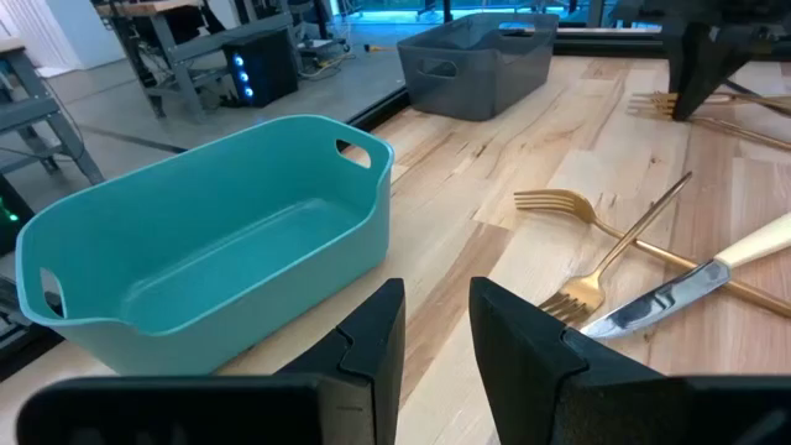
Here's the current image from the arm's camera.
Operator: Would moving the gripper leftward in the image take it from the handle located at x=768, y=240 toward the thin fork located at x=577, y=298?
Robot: Yes
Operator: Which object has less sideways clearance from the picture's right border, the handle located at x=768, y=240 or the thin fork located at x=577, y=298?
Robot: The handle
